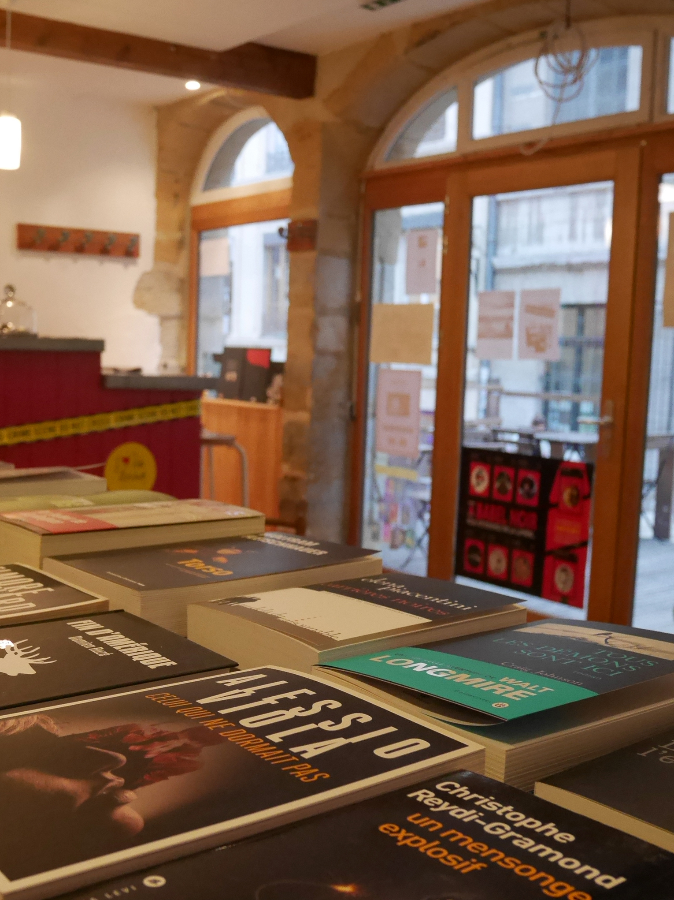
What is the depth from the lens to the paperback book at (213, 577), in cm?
94.6
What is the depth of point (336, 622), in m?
0.78
